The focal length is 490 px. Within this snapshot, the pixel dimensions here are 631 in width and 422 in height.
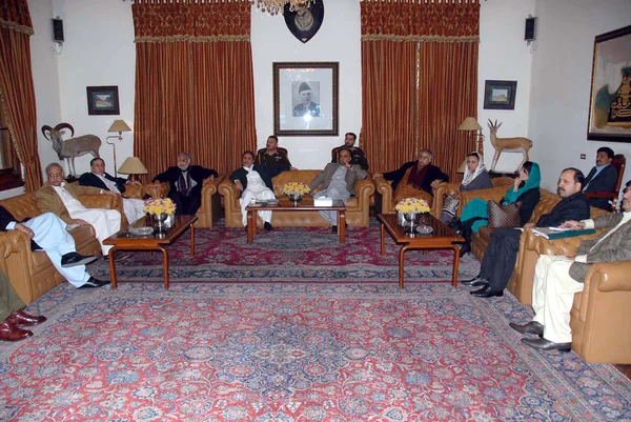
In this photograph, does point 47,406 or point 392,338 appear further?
point 392,338

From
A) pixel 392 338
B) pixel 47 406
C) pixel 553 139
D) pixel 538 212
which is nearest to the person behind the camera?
pixel 47 406

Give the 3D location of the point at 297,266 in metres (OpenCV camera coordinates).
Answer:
(-0.22, 0.66, 5.88)

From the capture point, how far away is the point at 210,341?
13.1ft

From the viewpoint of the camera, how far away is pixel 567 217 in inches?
181

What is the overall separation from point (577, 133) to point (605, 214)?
3.40 meters

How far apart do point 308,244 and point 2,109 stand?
5160 mm

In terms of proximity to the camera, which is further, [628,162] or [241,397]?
[628,162]

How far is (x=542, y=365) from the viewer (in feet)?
11.8

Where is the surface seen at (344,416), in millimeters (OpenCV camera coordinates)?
(177, 1254, 3014)

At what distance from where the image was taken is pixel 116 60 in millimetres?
9180

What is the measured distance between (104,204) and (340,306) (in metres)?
3.76

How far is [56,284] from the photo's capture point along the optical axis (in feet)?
17.3

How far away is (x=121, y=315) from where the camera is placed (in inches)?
179

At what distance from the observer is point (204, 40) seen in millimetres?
8984

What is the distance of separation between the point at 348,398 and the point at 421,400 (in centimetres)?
47

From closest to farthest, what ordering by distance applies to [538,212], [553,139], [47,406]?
[47,406], [538,212], [553,139]

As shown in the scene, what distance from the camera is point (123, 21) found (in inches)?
356

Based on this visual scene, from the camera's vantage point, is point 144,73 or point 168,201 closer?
point 168,201

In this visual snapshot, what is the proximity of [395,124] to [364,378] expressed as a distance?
6.55m

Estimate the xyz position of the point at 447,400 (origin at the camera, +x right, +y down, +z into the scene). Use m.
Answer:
(0.85, 1.22, 3.17)

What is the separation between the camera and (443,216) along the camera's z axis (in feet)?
22.8

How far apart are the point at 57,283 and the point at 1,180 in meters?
3.18
